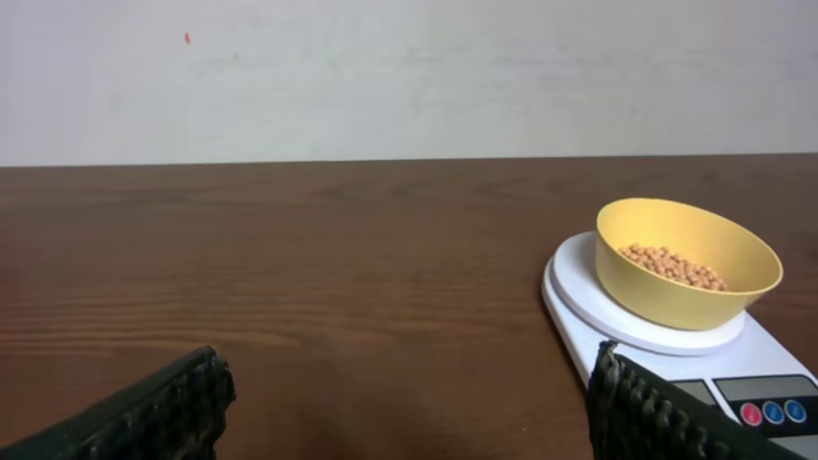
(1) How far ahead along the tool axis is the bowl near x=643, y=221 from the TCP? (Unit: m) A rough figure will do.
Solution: 0.24 m.
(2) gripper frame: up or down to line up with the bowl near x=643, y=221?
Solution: Move the gripper down.
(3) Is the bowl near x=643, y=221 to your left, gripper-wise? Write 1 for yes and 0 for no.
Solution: 0
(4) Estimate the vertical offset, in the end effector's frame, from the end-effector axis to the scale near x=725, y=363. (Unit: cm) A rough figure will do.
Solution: Go 13 cm down.
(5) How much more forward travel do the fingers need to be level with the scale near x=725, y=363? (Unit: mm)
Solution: That'd be 141 mm.
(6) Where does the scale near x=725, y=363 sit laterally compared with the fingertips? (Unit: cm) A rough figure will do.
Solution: For the scale near x=725, y=363: 21 cm right.
